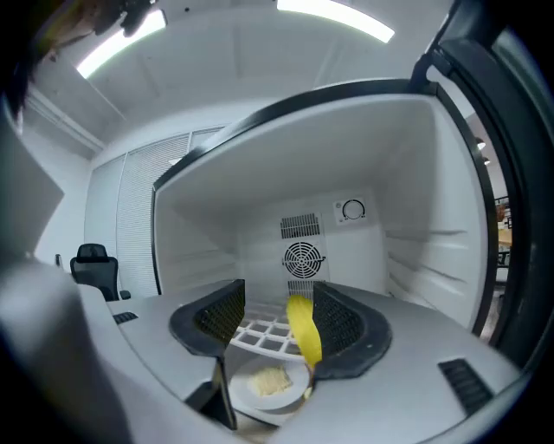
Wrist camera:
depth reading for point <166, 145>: 1.184 metres
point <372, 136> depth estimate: 0.095 metres
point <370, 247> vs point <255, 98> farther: point <255, 98>
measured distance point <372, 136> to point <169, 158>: 1.832 metres
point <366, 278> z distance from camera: 0.219 metres
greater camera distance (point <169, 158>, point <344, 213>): point <169, 158>
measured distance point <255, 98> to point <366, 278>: 2.156 metres
